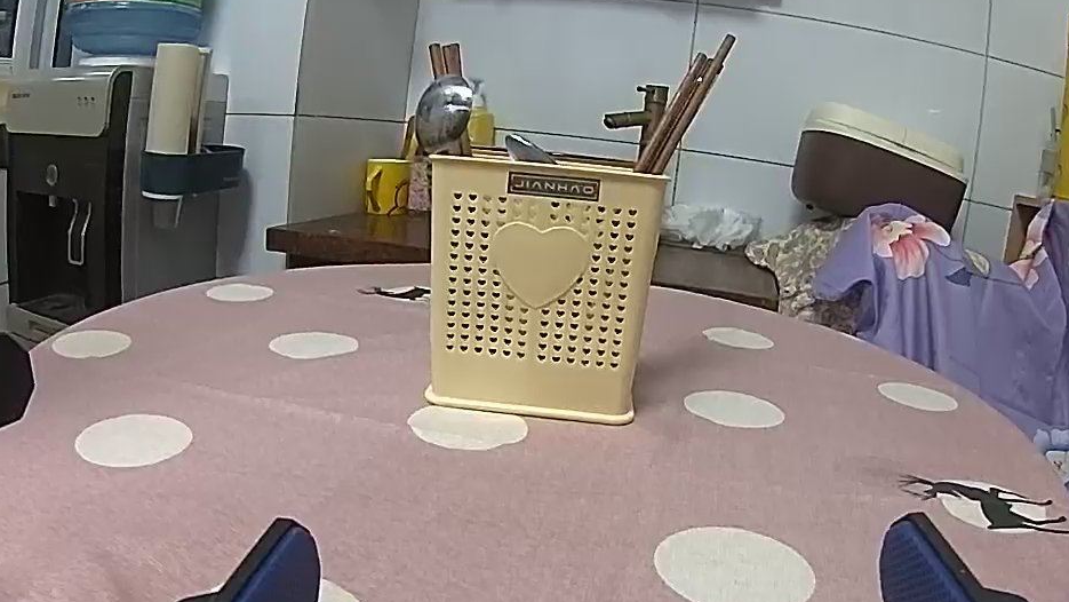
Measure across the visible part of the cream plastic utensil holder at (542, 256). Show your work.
Actual size ≈ 13.1 cm
Opposite edges: (431, 273), (647, 298)
Apparent size = sqrt((647 - 431)^2 + (298 - 273)^2) = 217 px
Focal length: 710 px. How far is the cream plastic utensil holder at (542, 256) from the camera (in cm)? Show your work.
Depth = focal length * actual size / apparent size = 710 * 13.1 / 217 = 42.9 cm
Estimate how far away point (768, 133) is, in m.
1.307
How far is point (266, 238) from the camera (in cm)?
104.1
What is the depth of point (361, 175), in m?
1.305
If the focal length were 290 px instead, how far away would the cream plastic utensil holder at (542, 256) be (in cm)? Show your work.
Depth = focal length * actual size / apparent size = 290 * 13.1 / 217 = 17.5 cm
